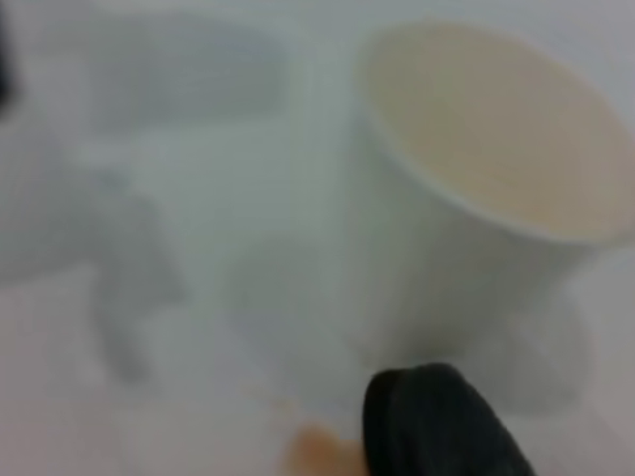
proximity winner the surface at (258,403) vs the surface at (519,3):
the surface at (258,403)
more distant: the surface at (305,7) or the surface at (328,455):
the surface at (305,7)
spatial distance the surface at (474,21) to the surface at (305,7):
85 mm
